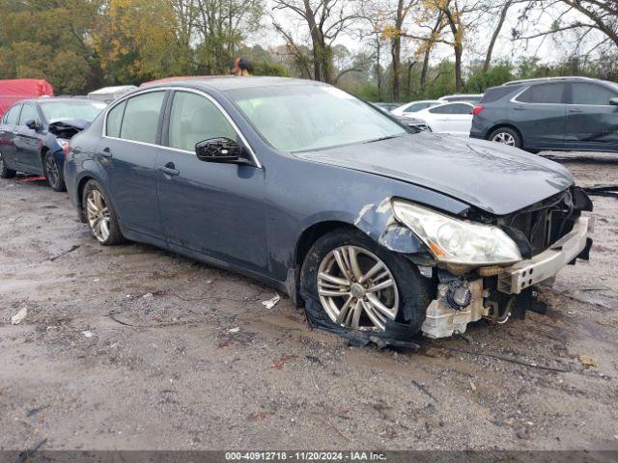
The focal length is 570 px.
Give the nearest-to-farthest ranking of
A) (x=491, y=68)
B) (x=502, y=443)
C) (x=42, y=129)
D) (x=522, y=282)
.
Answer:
1. (x=502, y=443)
2. (x=522, y=282)
3. (x=42, y=129)
4. (x=491, y=68)

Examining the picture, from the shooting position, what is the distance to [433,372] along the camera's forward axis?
10.3ft

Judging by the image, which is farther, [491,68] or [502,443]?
[491,68]

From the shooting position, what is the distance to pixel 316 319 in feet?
12.1

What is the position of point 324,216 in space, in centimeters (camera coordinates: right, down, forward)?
(10, -9, 342)

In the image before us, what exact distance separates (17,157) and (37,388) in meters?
8.69

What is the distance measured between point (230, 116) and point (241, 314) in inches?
56.5

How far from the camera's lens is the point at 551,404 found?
2826 millimetres

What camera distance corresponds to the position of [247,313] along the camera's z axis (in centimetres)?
405

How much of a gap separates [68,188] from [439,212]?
15.4 feet

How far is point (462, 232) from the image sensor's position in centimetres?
299

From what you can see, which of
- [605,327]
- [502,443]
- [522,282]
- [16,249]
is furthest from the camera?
[16,249]

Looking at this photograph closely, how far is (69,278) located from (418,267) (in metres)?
3.34

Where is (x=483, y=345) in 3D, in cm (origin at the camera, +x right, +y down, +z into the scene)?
(105, 69, 344)

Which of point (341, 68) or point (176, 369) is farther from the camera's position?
point (341, 68)

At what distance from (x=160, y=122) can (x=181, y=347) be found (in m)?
2.12

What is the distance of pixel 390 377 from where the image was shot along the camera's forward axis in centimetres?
311

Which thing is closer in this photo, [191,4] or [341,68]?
[191,4]

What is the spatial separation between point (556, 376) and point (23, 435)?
2.72 metres

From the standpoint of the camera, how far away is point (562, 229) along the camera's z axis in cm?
377

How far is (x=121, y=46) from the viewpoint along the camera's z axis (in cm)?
4009

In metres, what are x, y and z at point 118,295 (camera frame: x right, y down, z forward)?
(-1.53, 0.51, 4.58)

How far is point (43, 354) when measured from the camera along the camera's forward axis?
3553mm
